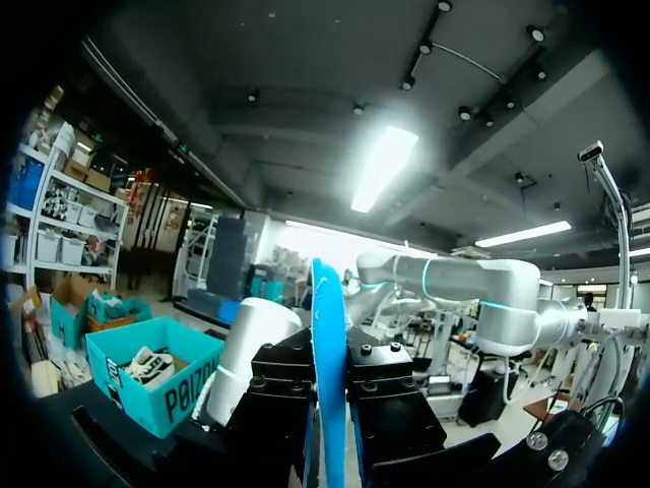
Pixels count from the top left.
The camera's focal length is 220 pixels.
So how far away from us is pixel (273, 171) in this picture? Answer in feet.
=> ~11.7 ft
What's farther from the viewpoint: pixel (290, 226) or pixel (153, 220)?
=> pixel (290, 226)
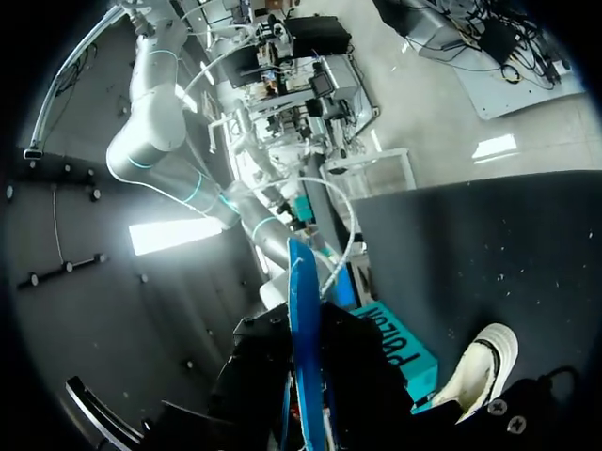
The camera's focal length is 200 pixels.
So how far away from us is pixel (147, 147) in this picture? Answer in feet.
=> ~0.8 ft
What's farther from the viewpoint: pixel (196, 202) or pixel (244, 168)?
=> pixel (244, 168)
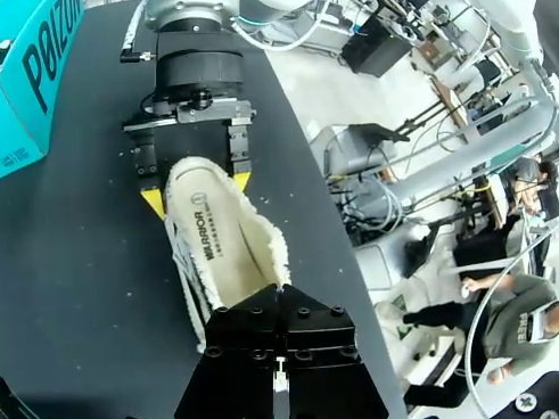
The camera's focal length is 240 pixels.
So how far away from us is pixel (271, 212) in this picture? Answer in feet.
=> ~1.0 ft
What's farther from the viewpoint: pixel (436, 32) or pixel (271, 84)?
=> pixel (436, 32)
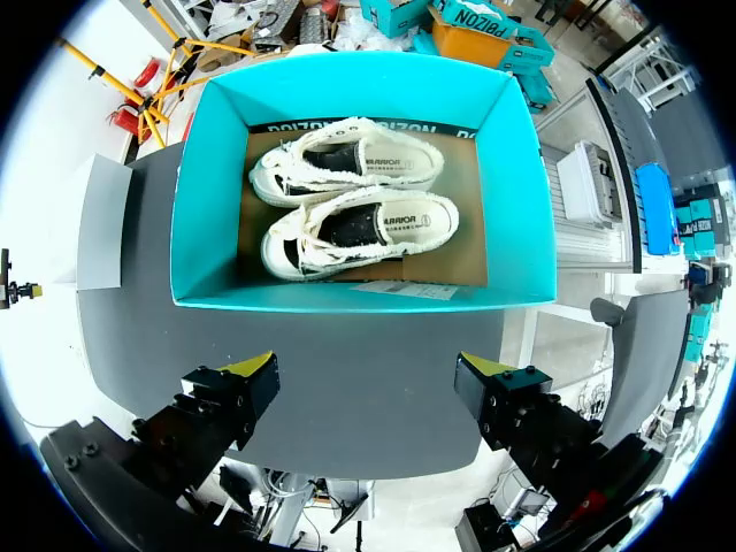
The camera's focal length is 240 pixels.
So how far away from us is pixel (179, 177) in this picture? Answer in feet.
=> ~0.6 ft
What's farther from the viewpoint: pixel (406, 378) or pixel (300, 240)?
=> pixel (406, 378)
